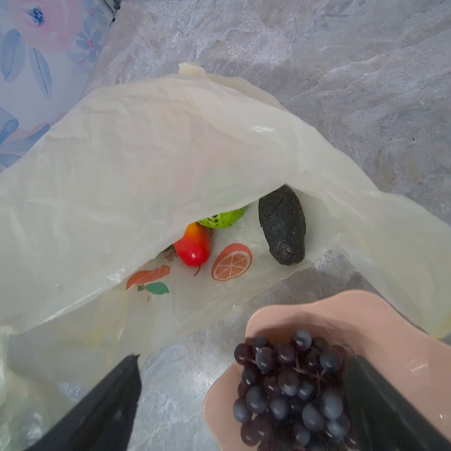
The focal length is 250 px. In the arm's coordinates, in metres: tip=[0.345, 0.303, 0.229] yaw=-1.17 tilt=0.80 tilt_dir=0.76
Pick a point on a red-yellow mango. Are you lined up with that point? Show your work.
Red-yellow mango: pixel (193, 244)
Where the gripper would land, going straight down: (303, 330)
Offset right in the image ~ -0.134 m
Offset up in the image ~ 0.086 m
Image right, in the arm's axes = (cos(yaw), sin(yaw)) = (cos(-1.17), sin(-1.17)) = (0.390, -0.921)
Image up, in the arm's axes = (-sin(yaw), cos(yaw)) = (0.921, 0.390)
Move = offset right * image right + offset up * image up = -0.134 * (0.390, -0.921) + 0.086 * (0.921, 0.390) = (0.027, 0.157) m
Goal = tip + move = (0.345, 0.303) + (0.027, 0.157) = (0.372, 0.460) m
Length of the move = sqrt(0.027**2 + 0.157**2) = 0.159 m
Lined up (within 0.02 m)? 0.159 >= 0.02, so no
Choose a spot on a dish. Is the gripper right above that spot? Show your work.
Dish: pixel (448, 371)
Where the gripper would land, going straight down: (303, 330)
Offset right in the image ~ 0.115 m
Offset up in the image ~ -0.029 m
Image right, in the arm's axes = (cos(yaw), sin(yaw)) = (cos(-1.17), sin(-1.17)) = (0.390, -0.921)
Image up, in the arm's axes = (-sin(yaw), cos(yaw)) = (0.921, 0.390)
Move = offset right * image right + offset up * image up = 0.115 * (0.390, -0.921) + (-0.029) * (0.921, 0.390) = (0.018, -0.117) m
Goal = tip + move = (0.345, 0.303) + (0.018, -0.117) = (0.363, 0.186) m
Length of the move = sqrt(0.018**2 + (-0.117)**2) = 0.118 m
Lined up (within 0.02 m)? 0.118 >= 0.02, so no
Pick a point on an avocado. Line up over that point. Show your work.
Avocado: pixel (283, 224)
Where the gripper would land, going straight down: (303, 330)
Offset right in the image ~ -0.018 m
Offset up in the image ~ 0.098 m
Image right, in the arm's axes = (cos(yaw), sin(yaw)) = (cos(-1.17), sin(-1.17)) = (0.390, -0.921)
Image up, in the arm's axes = (-sin(yaw), cos(yaw)) = (0.921, 0.390)
Move = offset right * image right + offset up * image up = -0.018 * (0.390, -0.921) + 0.098 * (0.921, 0.390) = (0.083, 0.055) m
Goal = tip + move = (0.345, 0.303) + (0.083, 0.055) = (0.428, 0.358) m
Length of the move = sqrt(0.083**2 + 0.055**2) = 0.100 m
Lined up before moving (within 0.02 m)? 0.100 >= 0.02, so no
